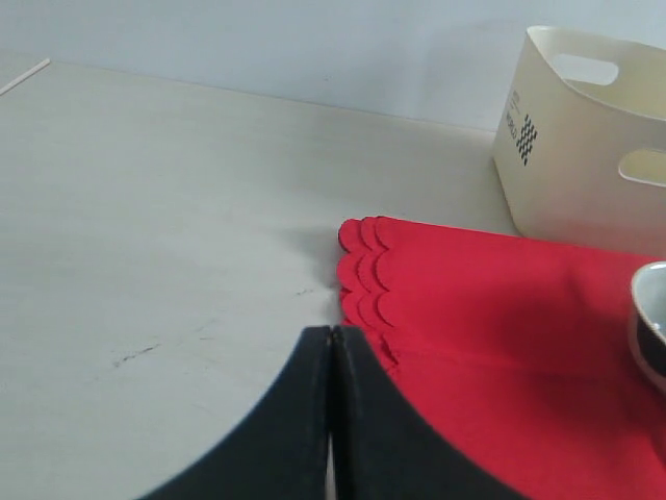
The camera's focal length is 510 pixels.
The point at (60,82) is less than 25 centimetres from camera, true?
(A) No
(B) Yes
(A)
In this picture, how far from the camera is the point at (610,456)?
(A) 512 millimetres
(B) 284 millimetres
(B)
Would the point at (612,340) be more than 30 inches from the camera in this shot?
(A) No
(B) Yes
(A)
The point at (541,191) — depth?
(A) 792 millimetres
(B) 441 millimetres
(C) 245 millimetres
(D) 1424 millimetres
(B)
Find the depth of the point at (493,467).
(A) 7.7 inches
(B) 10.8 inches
(B)
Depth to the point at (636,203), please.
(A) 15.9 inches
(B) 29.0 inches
(A)
